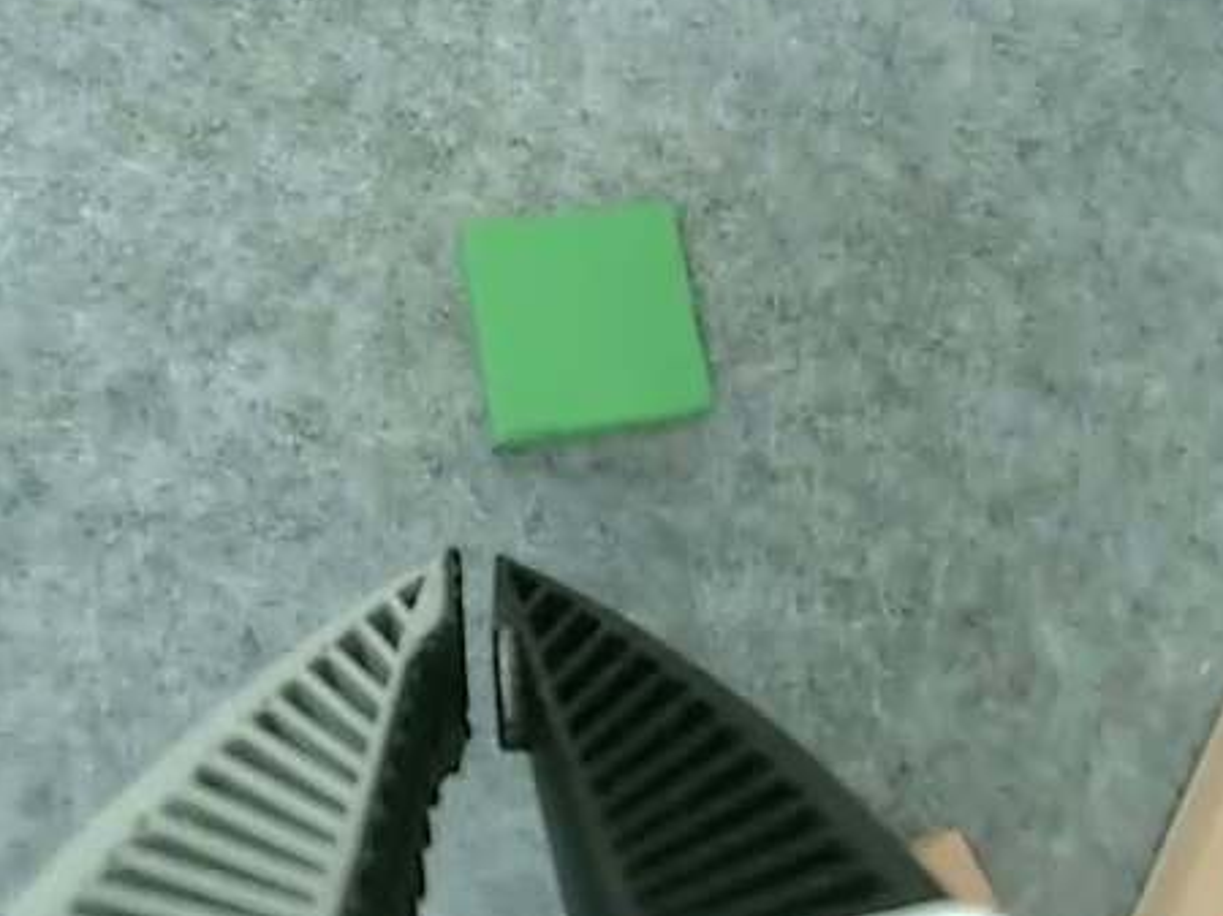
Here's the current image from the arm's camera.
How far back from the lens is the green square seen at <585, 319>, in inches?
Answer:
Somewhere near 7 in.
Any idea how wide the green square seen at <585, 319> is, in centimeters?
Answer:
It measures about 3 cm.
